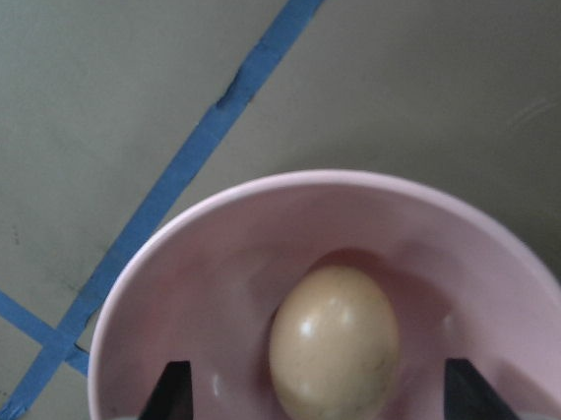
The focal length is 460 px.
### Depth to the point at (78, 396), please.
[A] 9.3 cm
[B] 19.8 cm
[B] 19.8 cm

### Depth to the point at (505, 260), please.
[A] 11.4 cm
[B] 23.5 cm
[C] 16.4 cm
[A] 11.4 cm

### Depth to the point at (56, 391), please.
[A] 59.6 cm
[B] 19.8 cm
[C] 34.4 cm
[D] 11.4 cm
[B] 19.8 cm

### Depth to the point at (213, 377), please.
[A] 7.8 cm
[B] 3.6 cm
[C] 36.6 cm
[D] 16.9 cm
[D] 16.9 cm

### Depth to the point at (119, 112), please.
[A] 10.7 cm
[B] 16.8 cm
[B] 16.8 cm

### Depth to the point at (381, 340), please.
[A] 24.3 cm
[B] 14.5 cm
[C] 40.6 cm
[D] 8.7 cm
[B] 14.5 cm

